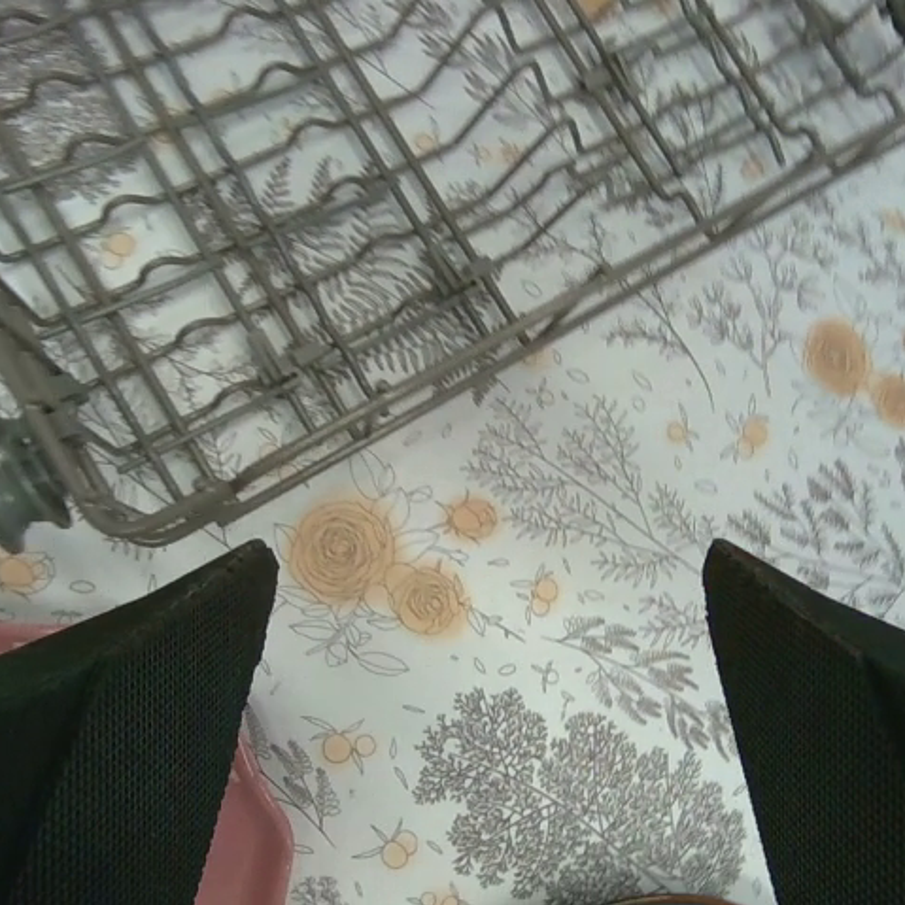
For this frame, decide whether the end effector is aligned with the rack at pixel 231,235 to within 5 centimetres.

No

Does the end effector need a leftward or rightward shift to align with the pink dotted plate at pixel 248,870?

I'd say left.

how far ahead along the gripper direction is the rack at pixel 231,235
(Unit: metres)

0.184 metres along the approach axis.

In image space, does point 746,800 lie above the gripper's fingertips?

No.

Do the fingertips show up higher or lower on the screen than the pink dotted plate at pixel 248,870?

In the picture, the fingertips appear higher than the pink dotted plate at pixel 248,870.

